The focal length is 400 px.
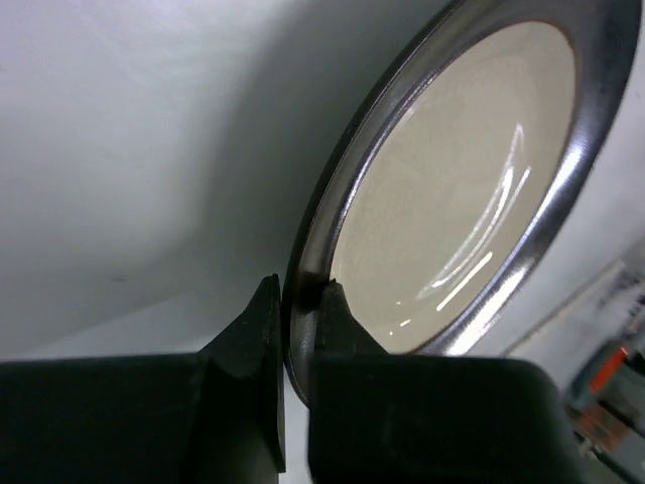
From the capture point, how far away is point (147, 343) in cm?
14.1

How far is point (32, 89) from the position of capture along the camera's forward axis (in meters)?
0.087

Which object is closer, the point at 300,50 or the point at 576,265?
the point at 300,50

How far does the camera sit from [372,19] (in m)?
0.127

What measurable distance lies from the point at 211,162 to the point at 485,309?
0.646 ft

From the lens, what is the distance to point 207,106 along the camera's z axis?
0.364 ft

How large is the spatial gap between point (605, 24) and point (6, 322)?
24.3 centimetres

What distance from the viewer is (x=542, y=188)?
0.223 metres

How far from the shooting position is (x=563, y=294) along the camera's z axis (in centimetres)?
45.2

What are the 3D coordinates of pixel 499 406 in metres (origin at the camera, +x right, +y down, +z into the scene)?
(0.014, 0.013, 0.032)

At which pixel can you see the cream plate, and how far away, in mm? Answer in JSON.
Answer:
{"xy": [454, 202], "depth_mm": 189}

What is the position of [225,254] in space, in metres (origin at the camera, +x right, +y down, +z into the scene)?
(-0.036, 0.004, 0.141)

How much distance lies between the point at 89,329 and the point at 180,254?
37 mm

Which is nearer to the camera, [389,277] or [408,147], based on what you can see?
[408,147]

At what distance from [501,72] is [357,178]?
9.0 centimetres

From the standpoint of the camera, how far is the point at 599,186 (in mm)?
333

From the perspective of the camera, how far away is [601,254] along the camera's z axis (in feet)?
1.512

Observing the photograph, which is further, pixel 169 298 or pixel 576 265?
pixel 576 265
